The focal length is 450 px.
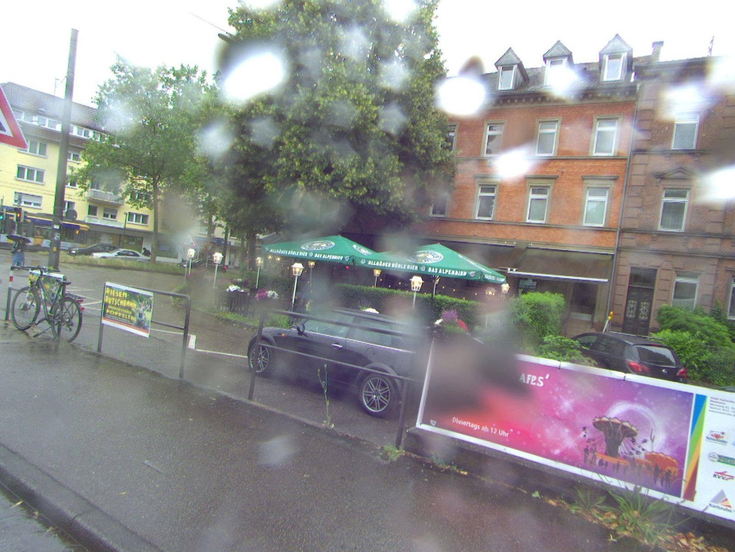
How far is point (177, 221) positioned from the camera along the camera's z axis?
59.5 meters

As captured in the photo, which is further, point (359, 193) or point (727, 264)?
point (727, 264)

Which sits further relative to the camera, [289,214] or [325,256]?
[289,214]

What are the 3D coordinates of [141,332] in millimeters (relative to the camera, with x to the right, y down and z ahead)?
(-3158, 760, 6313)

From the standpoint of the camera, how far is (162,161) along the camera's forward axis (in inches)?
1411

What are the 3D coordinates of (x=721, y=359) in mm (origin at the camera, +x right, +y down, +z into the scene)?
(11448, 2605, 14560)

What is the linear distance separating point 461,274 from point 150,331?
887 centimetres

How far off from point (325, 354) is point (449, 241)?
65.7 feet

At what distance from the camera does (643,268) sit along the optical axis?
21.6 meters

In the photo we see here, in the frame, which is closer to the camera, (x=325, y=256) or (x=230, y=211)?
(x=325, y=256)

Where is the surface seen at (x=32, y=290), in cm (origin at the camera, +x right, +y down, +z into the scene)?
(-565, 24, 768)

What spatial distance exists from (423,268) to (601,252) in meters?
13.5

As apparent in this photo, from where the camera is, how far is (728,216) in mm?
20139

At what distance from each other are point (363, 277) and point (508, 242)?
363 inches

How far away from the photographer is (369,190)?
19990 mm

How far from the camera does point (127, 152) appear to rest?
33.2 m

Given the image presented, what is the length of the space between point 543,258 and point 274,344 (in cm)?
1863

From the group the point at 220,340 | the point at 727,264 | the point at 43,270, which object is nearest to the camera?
the point at 43,270

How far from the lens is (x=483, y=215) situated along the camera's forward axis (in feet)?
103

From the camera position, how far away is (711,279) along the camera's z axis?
20.2m

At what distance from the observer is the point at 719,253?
20194mm

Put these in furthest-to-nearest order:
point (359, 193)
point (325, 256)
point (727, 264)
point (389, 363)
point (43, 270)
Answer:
point (727, 264)
point (359, 193)
point (325, 256)
point (43, 270)
point (389, 363)

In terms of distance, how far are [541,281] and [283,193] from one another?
14.0 meters
